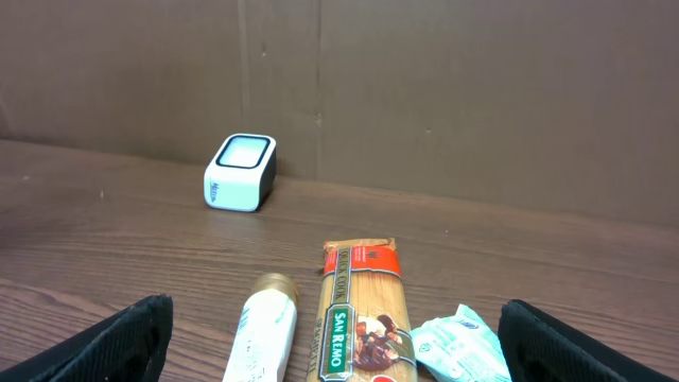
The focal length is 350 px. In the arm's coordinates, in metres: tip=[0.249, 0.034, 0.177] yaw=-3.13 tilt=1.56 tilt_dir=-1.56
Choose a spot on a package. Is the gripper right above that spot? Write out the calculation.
Package: pixel (362, 344)
Going straight down, the gripper lands: below the image
Offset right in the image ≈ 0.027 m
Offset up in the image ≈ 0.119 m
Image right, in the arm's axes = (cos(yaw), sin(yaw)) = (cos(-3.13), sin(-3.13)) = (-1.000, -0.012)
Image up, in the arm's axes = (-sin(yaw), cos(yaw)) = (0.012, -1.000)
Move = offset right * image right + offset up * image up = 0.027 * (-1.000, -0.012) + 0.119 * (0.012, -1.000) = (-0.026, -0.119) m
Goal = tip + move = (0.249, 0.034) + (-0.026, -0.119) = (0.223, -0.085) m
Distance to move = sqrt((-0.026)^2 + (-0.119)^2) = 0.122 m
Lined up (within 0.02 m)? 0.122 >= 0.02, so no
